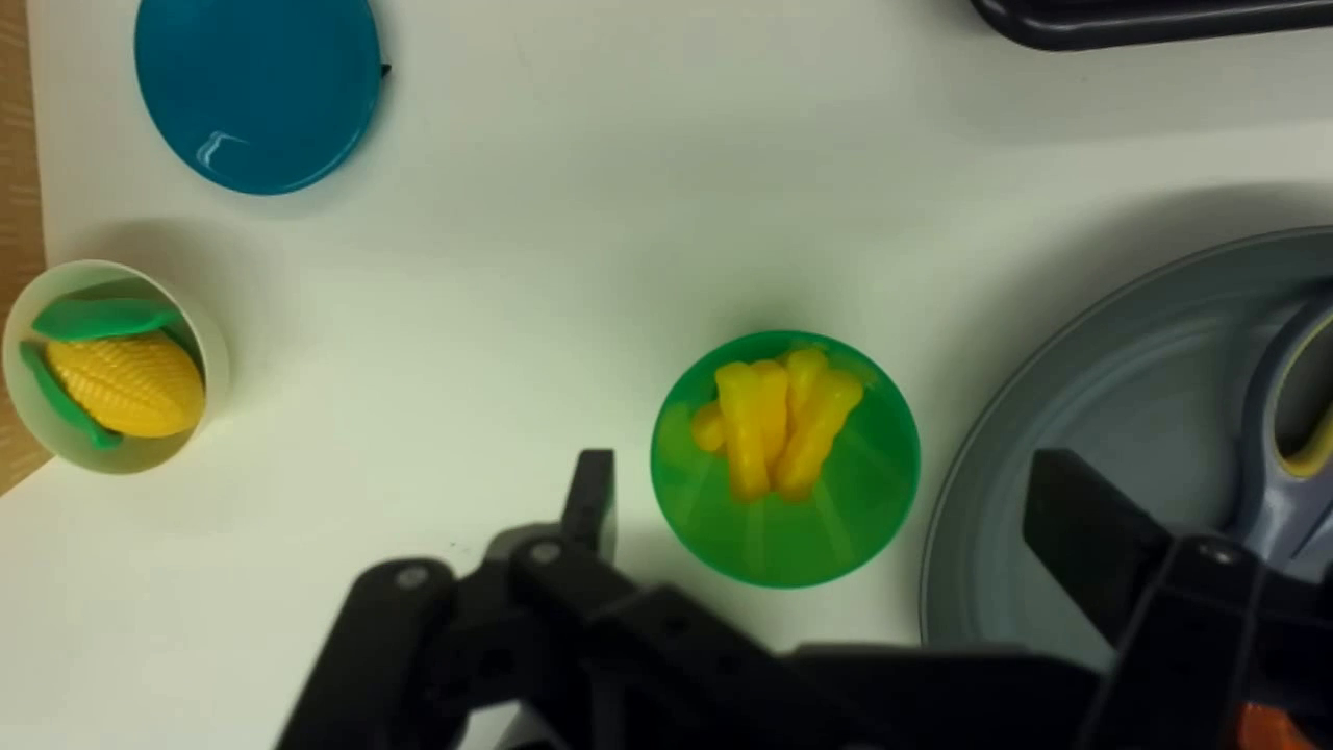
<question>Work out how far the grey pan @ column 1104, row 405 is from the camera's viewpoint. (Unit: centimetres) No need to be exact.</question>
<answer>roughly 28 centimetres</answer>
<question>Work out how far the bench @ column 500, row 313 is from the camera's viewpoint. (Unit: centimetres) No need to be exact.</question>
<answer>roughly 30 centimetres</answer>
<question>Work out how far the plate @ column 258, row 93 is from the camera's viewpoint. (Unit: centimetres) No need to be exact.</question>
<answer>roughly 29 centimetres</answer>
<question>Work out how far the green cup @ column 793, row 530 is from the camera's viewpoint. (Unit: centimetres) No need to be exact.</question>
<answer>roughly 24 centimetres</answer>
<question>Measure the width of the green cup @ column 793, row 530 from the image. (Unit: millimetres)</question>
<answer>roughly 80 millimetres</answer>
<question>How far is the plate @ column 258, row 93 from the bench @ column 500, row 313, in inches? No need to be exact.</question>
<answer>roughly 5 inches</answer>
